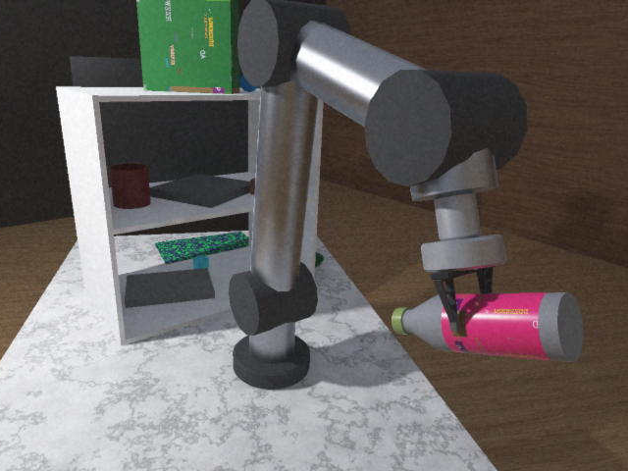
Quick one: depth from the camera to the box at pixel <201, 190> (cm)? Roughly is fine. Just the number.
100
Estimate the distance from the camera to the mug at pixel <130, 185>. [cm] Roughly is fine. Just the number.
91
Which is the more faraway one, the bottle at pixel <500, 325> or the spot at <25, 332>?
spot at <25, 332>
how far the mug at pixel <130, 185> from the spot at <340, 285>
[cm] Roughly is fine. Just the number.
57
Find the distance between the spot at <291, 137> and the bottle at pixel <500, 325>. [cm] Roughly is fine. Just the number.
37
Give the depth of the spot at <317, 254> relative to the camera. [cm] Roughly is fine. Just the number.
131
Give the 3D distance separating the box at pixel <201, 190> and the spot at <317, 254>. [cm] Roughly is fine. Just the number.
43
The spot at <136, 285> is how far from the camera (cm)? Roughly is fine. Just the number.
106
